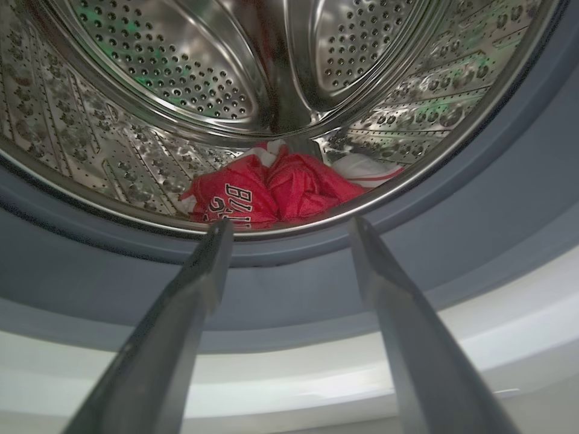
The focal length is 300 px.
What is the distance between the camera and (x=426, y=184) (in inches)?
7.88

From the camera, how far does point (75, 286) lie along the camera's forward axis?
0.15 meters

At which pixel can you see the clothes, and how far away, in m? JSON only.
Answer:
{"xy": [269, 193], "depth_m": 0.268}

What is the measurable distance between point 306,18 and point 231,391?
1.406 feet

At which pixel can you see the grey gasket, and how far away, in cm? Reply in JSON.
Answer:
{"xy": [516, 181], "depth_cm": 14.7}

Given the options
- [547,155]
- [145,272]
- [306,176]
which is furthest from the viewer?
[306,176]

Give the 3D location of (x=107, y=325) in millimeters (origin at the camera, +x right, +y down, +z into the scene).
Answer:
(-91, 54, 150)

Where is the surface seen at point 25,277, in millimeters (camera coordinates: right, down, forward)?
(-123, 28, 137)

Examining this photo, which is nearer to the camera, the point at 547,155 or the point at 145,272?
the point at 547,155

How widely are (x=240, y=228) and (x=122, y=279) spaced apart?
0.316ft

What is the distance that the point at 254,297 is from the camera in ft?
0.63

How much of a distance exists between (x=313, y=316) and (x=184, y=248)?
0.347 feet

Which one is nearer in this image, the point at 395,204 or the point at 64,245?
the point at 64,245

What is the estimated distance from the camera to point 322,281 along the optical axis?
0.19 m

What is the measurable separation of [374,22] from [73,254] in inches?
16.78

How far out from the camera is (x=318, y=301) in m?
0.18

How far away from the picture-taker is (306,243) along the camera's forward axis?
0.23 m

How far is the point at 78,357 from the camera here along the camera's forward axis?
0.610 ft

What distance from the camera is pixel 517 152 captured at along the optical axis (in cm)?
15.1
